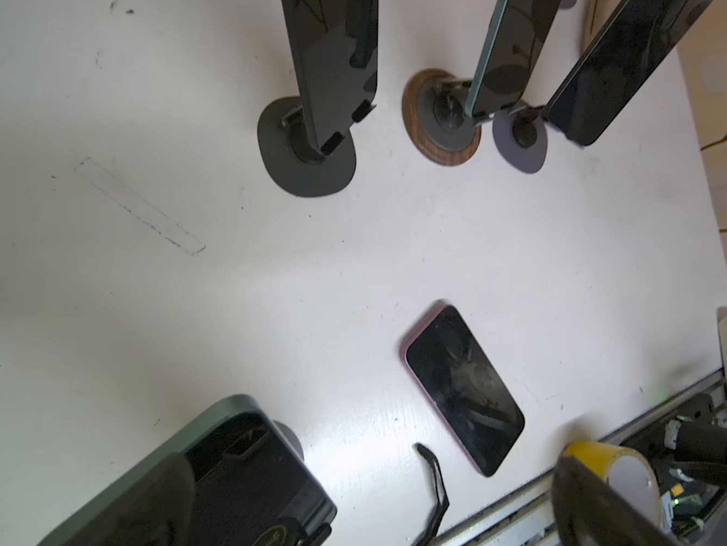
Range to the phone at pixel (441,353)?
0.324 metres
